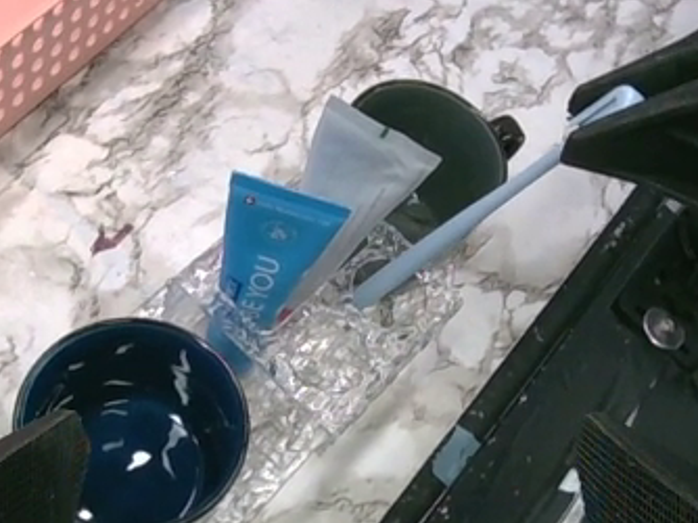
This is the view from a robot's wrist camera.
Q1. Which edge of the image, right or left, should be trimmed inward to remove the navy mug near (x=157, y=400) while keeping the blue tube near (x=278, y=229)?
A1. left

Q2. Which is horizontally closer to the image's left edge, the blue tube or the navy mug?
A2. the navy mug

